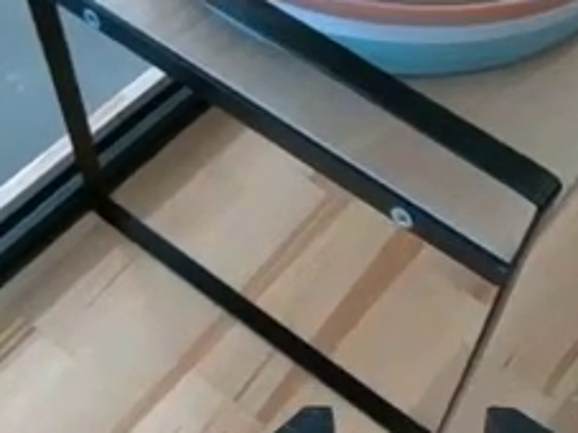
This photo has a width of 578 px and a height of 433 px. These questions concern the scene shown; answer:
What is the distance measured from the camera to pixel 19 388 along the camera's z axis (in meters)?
0.364

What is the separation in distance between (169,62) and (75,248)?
15.9 cm

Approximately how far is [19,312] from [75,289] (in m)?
0.027

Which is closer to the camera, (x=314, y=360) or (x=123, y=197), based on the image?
(x=314, y=360)

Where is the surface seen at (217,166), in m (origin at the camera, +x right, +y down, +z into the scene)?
(-0.036, -0.025, 0.438)

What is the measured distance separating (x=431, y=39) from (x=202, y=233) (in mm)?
194

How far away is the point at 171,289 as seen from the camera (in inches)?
15.51

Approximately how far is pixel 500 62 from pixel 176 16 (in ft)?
0.348

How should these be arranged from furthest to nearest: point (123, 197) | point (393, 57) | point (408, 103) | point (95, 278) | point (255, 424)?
point (123, 197) > point (95, 278) > point (255, 424) > point (393, 57) > point (408, 103)

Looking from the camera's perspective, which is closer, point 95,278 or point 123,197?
point 95,278

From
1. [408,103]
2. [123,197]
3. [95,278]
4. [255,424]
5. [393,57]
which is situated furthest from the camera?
[123,197]

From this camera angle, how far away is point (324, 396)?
1.188 ft

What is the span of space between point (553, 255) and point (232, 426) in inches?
7.11

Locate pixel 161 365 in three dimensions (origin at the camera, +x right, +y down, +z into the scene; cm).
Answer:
(-5.7, 6.8, 37.1)

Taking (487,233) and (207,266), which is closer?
(487,233)

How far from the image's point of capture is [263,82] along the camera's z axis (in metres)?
0.264

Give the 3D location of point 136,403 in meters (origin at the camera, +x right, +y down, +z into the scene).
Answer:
(-0.067, 0.082, 0.360)

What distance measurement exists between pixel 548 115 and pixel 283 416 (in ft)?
0.575

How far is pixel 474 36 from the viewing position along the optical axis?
25.1 centimetres

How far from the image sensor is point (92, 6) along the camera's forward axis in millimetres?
288

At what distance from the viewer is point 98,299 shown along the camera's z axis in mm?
391

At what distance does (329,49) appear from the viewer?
0.744 feet

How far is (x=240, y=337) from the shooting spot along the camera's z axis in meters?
0.379
